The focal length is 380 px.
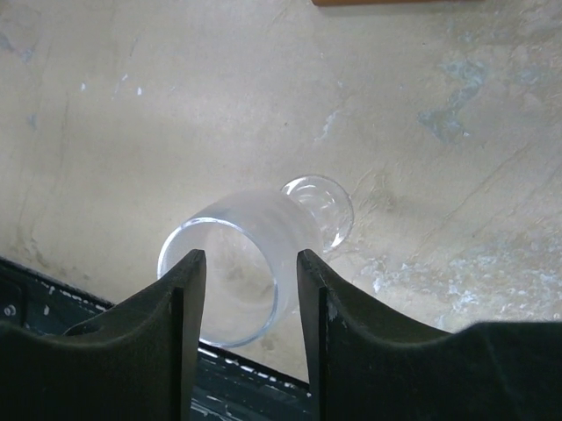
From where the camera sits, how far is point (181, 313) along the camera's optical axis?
9.3cm

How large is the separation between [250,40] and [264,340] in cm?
26.9

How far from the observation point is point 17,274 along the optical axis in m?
0.446

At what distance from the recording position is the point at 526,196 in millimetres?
279

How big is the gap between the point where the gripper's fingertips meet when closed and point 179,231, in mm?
36

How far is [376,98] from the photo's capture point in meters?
0.299

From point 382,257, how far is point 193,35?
0.828 ft

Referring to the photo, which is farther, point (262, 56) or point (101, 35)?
point (101, 35)

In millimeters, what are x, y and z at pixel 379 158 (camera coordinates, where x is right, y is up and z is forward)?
(76, 41, 305)

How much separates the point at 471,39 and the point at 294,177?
160 millimetres

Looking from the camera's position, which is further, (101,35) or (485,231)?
(101,35)

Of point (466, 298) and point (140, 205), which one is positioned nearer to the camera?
point (466, 298)

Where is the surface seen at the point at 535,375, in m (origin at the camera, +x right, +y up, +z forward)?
(0.021, -0.014, 0.033)

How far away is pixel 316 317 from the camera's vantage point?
0.100 meters

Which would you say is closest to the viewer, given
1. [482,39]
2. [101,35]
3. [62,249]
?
[482,39]

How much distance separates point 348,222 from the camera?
319 millimetres

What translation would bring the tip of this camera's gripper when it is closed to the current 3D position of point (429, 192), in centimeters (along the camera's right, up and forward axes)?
(12.4, 3.1, 14.8)

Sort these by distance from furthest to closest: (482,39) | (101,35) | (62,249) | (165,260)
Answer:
(62,249)
(101,35)
(482,39)
(165,260)

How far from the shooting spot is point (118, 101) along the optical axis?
370 mm

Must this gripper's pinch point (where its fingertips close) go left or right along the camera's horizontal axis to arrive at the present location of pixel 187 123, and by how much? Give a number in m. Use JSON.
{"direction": "left", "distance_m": 0.075}

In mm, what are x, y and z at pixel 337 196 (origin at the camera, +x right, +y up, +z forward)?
(46, 12, 318)

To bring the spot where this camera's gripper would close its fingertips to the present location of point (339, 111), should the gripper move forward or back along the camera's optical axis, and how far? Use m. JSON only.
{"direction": "forward", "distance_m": 0.160}

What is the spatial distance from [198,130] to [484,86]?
0.756 ft

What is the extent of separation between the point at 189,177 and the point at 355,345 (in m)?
0.315

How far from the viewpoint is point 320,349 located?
0.316 feet

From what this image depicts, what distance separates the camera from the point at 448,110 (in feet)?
0.937

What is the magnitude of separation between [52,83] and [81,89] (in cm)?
4.1
